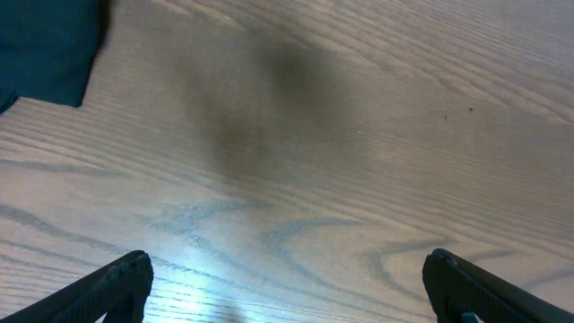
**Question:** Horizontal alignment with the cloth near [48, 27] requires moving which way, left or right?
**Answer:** Looks like left.

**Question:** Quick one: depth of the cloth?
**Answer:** Approximately 25.5cm.

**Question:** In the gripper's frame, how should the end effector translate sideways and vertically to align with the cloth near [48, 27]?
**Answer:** It's 21.3cm left and 6.7cm up in the gripper's frame.

